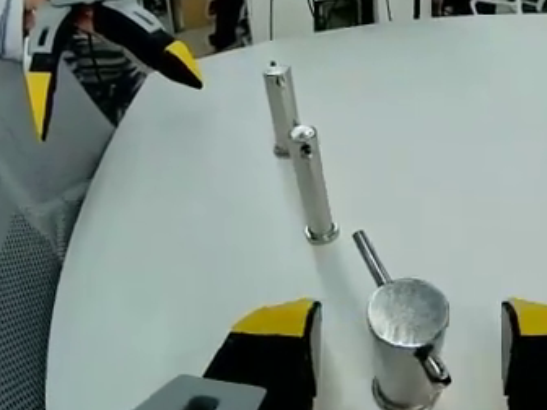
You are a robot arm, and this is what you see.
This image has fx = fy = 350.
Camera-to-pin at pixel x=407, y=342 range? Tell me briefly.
Roughly 6.7cm from the viewpoint.
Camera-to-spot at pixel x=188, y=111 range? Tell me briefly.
Roughly 36.8cm from the viewpoint.
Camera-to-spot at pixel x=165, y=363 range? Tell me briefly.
Roughly 14.8cm from the viewpoint.
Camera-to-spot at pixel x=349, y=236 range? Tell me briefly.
Roughly 18.2cm from the viewpoint.
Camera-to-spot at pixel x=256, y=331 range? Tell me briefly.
Roughly 9.8cm from the viewpoint.
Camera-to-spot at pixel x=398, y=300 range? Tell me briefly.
Roughly 7.5cm from the viewpoint.
